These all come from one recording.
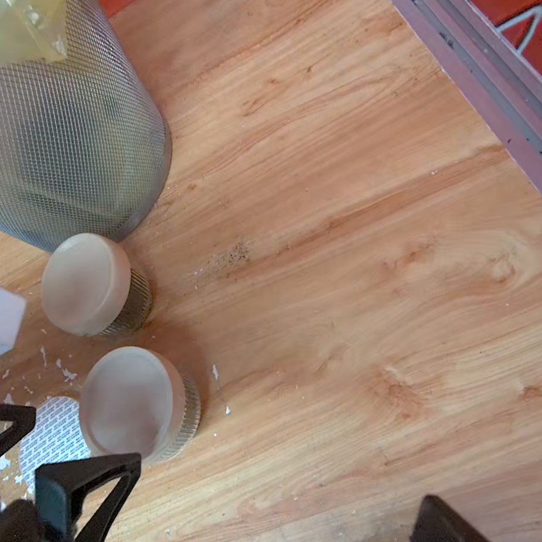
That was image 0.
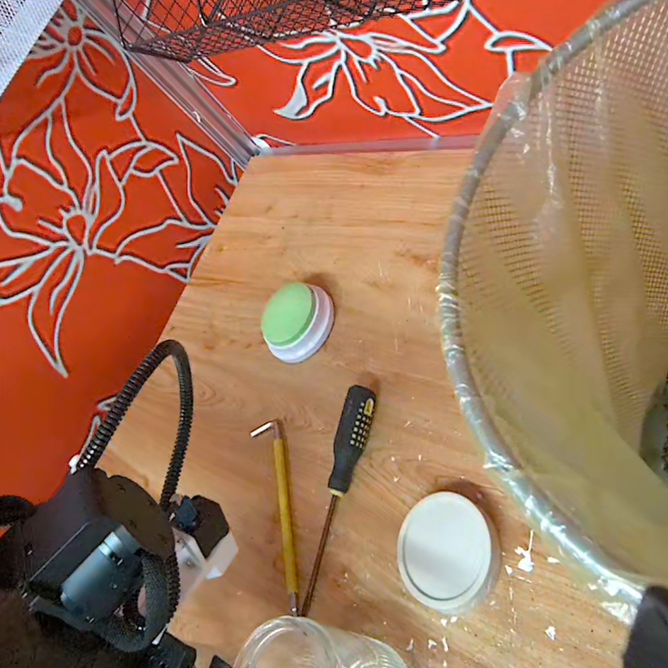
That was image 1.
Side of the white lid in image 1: right.
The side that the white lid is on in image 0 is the left.
